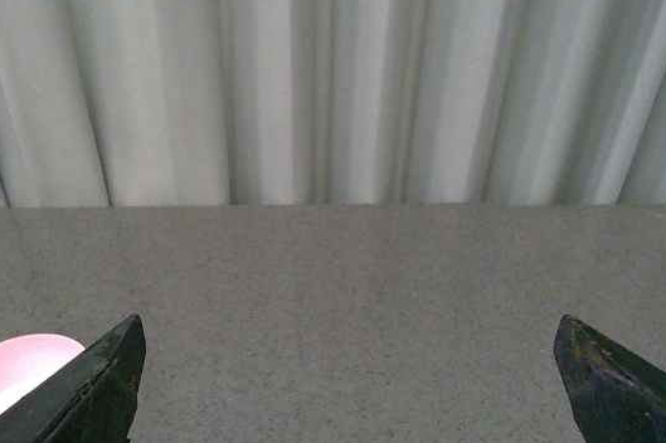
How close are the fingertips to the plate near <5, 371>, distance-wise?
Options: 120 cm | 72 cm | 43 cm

43 cm

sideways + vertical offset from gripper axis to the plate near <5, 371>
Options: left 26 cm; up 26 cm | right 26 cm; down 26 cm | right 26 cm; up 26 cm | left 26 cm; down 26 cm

left 26 cm; down 26 cm

